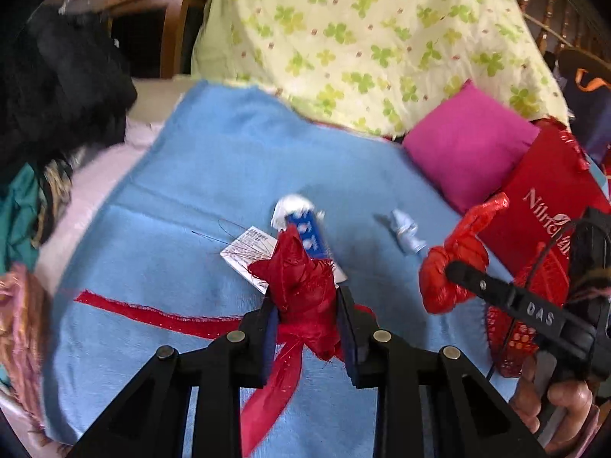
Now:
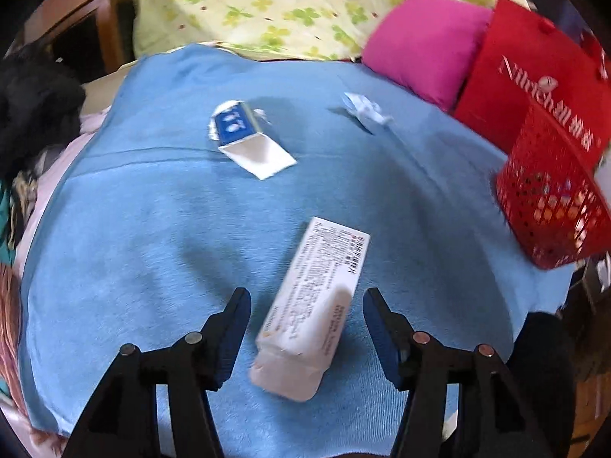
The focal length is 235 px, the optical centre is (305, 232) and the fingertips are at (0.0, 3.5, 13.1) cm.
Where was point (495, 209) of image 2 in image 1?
[483, 334]
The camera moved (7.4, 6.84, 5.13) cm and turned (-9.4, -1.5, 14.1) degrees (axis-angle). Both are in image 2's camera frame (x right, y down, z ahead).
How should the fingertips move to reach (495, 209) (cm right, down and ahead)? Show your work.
Same point in image 1: (483, 334)
Lens distortion: too large to triangulate
Depth ≈ 22.2 cm
Right of the camera ≈ 23.7 cm
Down from the camera ≈ -2.9 cm
From the fingertips = (right, down, depth) − fingertips = (23.7, -2.9, 22.2) − (0.0, 3.5, 13.1) = (23.7, -6.4, 9.1) cm
If I closed now, would that point be between the fingertips? no
